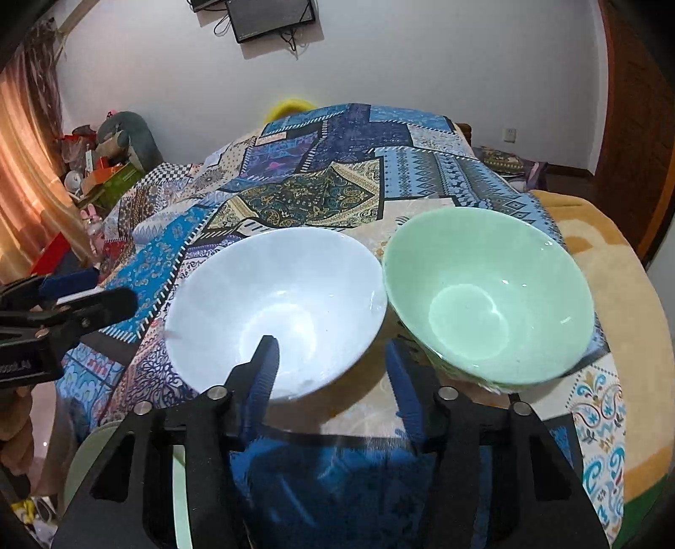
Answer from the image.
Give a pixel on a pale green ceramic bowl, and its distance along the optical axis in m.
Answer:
(489, 295), 0.170 m
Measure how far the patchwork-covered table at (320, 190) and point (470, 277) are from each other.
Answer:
around 0.253 m
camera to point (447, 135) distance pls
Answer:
around 0.441 m
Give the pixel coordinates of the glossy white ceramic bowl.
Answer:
(276, 312)
